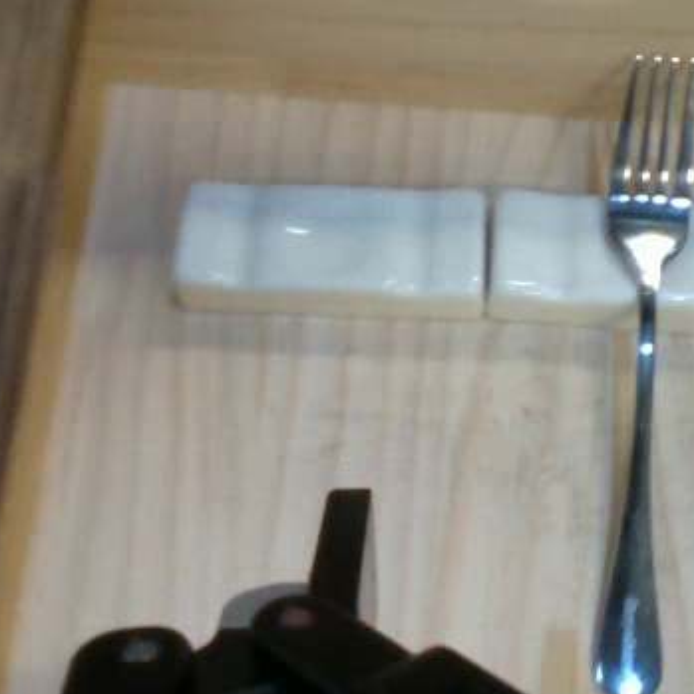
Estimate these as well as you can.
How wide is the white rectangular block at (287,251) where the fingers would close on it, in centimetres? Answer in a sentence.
In reality, the white rectangular block at (287,251) is 4.4 centimetres wide.
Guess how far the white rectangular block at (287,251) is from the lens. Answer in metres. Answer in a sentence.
In camera coordinates, the white rectangular block at (287,251) has a depth of 0.402 metres.
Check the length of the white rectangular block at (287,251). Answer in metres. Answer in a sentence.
The actual length of the white rectangular block at (287,251) is close to 0.102 metres.
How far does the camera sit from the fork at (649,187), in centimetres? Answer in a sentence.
The fork at (649,187) has a depth from the camera of 39.4 centimetres.
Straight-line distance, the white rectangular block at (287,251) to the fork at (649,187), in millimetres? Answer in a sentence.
The Euclidean distance from the white rectangular block at (287,251) to the fork at (649,187) measures 121 millimetres.
